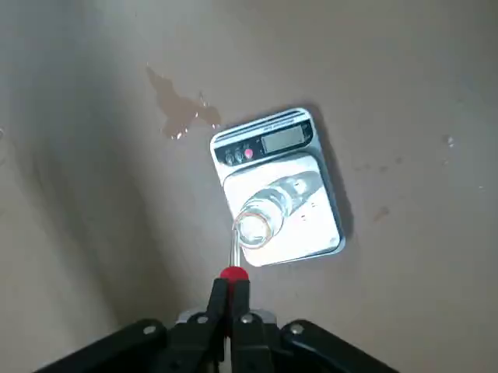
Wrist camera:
Prompt: Across, is the silver-grey rectangular electronic balance at (323,238) bigger than 30 cm?
Response: nope

Prompt: How far does the silver-grey rectangular electronic balance at (323,238) extend at its longest, in centimeters?
Response: 20.5 cm

Prompt: How far back from the lens is the small grey display at (283,140), in centimeters?
Response: 40.0 cm

